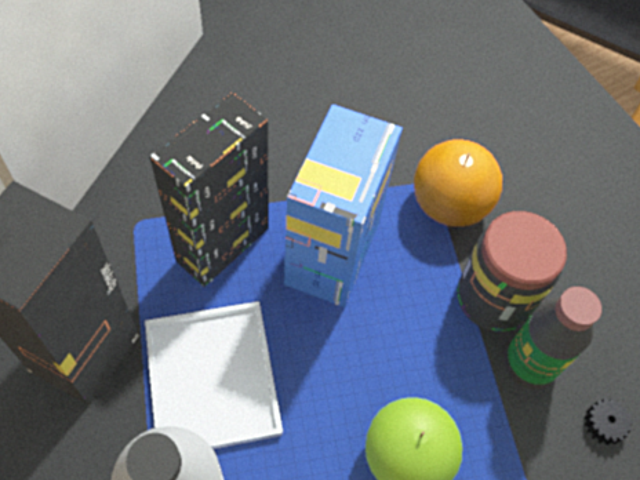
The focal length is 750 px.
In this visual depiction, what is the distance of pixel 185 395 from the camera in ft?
2.106

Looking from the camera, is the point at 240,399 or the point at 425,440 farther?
the point at 240,399

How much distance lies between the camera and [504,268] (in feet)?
1.970

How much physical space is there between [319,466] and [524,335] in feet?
0.653

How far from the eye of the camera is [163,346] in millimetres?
661

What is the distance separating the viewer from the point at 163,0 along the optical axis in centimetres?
72.3

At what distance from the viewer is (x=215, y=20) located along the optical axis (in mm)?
853

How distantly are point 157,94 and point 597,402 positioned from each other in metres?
0.526

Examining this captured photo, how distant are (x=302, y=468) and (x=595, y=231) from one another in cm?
36.8

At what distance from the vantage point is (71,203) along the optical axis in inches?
28.21

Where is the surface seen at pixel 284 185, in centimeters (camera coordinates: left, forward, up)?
(3.5, 75.1, 5.5)

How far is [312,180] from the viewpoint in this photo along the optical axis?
570mm

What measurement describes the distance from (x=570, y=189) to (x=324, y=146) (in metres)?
0.311

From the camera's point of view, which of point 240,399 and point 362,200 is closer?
point 362,200

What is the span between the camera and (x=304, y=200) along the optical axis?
22.09 inches

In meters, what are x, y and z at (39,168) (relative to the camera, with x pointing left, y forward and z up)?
(0.241, 0.639, 0.061)
